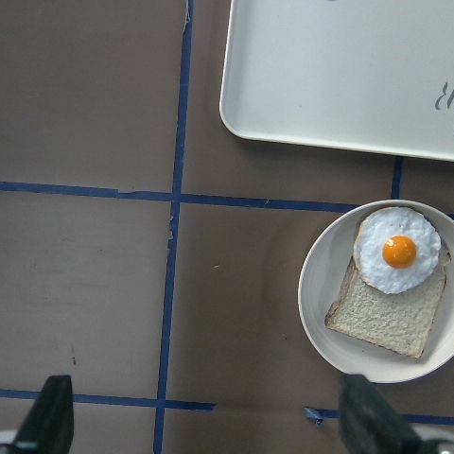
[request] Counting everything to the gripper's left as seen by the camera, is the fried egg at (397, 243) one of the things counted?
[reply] No
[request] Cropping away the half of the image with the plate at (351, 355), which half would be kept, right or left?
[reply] Left
